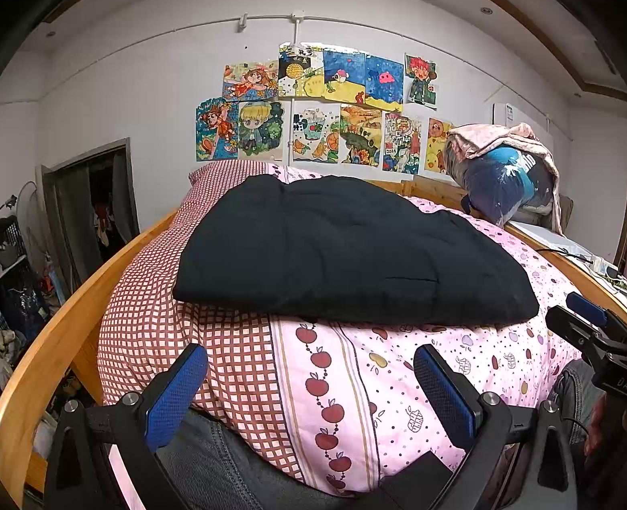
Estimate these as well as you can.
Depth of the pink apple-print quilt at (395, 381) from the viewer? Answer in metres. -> I'd say 0.190 metres.
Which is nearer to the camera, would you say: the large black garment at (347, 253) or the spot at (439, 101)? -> Closer: the large black garment at (347, 253)
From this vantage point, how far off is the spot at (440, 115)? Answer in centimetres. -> It's roughly 125.4 centimetres from the lens.
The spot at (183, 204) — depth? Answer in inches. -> About 22.3 inches.
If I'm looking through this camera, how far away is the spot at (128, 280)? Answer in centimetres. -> Depth: 25.8 centimetres.
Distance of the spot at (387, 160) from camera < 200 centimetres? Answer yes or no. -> yes
